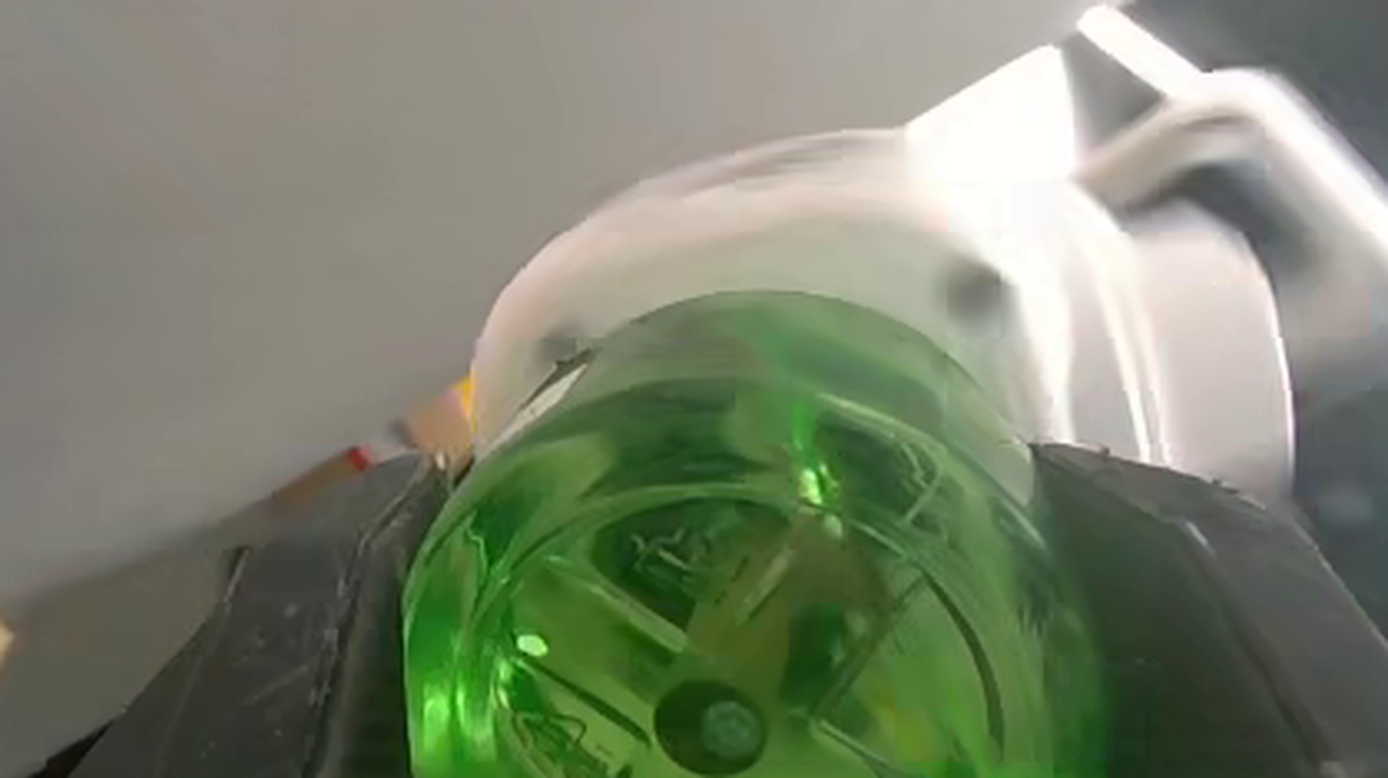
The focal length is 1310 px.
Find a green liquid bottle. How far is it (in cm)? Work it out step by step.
Position in the image: (756, 673)
Endpoints: (419, 777), (1053, 563)
Apparent size = √((1053 − 419)² + (777 − 563)²) = 669 px
True size ≈ 4.2 cm
Depth = focal length × true size ÷ apparent size = 1310 × 4.2 ÷ 669 = 8.2 cm
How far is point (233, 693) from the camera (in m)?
0.069
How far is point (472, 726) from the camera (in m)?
0.082
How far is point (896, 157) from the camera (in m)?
0.128
